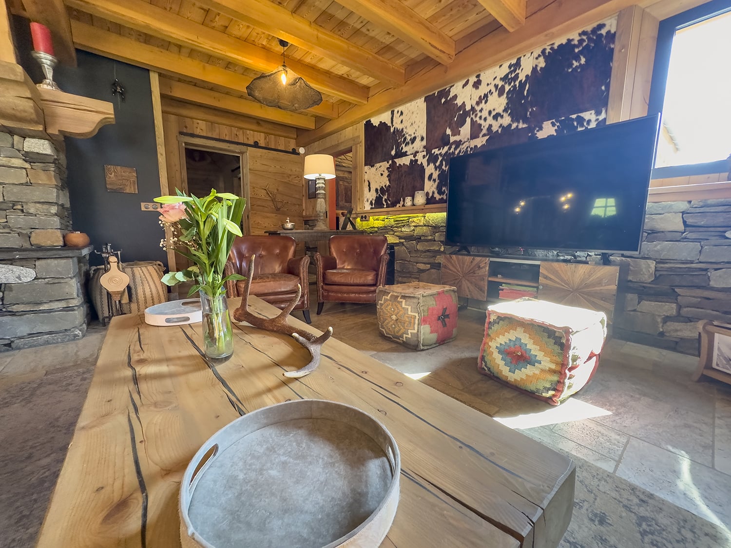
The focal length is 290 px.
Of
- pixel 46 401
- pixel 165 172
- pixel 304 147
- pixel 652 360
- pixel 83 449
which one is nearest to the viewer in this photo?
pixel 83 449

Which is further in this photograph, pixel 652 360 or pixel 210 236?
pixel 652 360

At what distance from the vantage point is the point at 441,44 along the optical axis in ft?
9.29

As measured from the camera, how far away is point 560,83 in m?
2.34

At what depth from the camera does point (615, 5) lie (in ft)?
6.61

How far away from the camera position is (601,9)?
2070 millimetres

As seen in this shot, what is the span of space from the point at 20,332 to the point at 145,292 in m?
0.83

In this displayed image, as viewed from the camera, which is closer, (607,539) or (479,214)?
(607,539)

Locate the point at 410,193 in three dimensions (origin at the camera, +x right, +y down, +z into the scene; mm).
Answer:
(557, -1000, 3582)

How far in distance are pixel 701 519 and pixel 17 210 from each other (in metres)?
3.94

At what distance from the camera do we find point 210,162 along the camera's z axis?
7.10 m

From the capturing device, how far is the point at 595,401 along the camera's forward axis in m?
1.42

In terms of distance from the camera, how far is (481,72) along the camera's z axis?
2832mm

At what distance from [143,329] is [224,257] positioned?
2.16 ft

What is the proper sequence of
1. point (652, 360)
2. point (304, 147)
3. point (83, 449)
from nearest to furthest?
point (83, 449) < point (652, 360) < point (304, 147)

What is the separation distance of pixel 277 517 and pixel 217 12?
367 centimetres

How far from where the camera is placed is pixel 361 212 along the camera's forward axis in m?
4.20

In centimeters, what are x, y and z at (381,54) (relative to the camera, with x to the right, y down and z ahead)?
(18, -246, 325)

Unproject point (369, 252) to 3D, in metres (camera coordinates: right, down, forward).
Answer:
(0.04, -0.23, 3.14)

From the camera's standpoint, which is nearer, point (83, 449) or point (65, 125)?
point (83, 449)

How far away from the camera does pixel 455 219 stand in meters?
2.99

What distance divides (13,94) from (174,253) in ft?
6.31

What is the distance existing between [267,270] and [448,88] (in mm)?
2710
